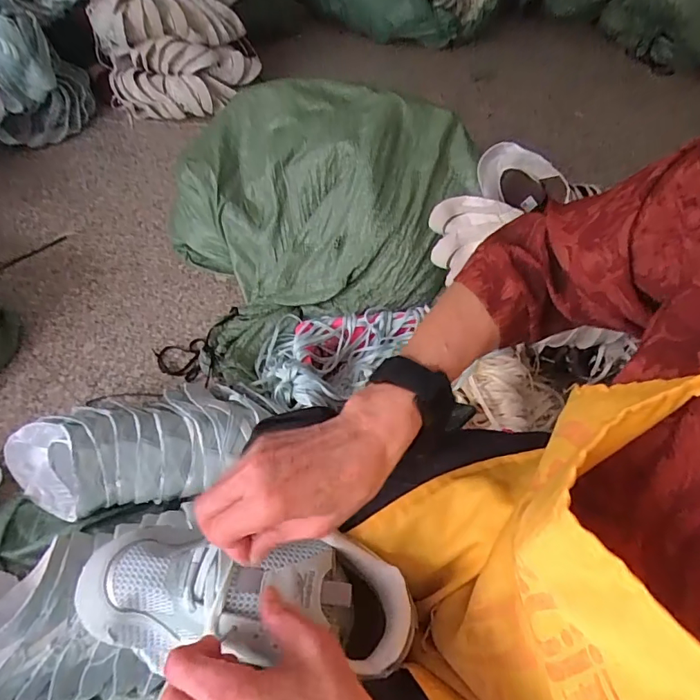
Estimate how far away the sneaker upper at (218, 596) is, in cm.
35.2
